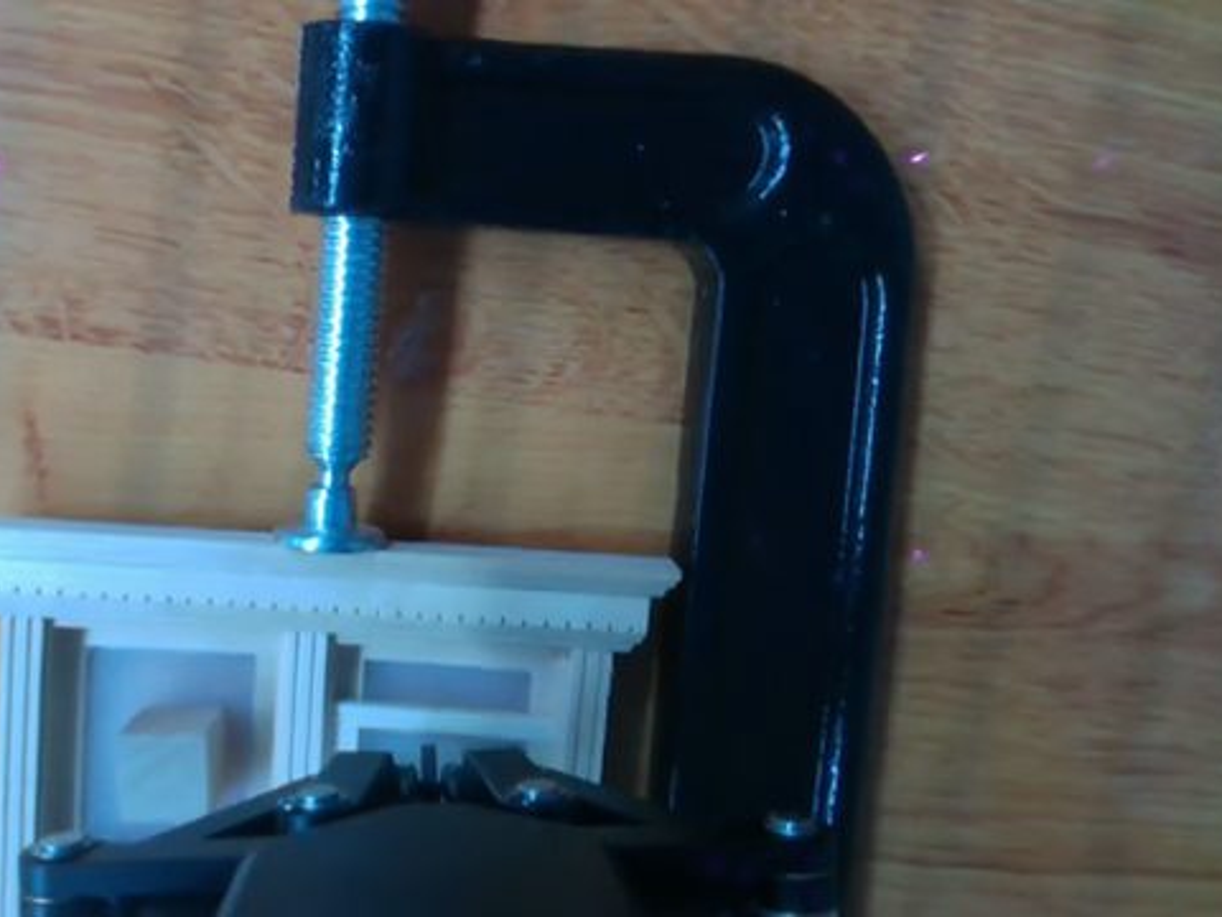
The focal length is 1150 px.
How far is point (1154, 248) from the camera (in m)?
0.26
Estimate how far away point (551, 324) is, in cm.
26.3
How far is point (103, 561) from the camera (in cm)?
24.9
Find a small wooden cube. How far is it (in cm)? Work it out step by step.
Pixel: (171, 742)
Edge pixels: (118, 764), (219, 769)
Size in pixels = √((219 − 118)² + (769 − 764)²) = 101 px
Physical size ≈ 2.2 cm
Distance = focal length × physical size ÷ size in pixels = 1150 × 2.2 ÷ 101 = 25.0 cm
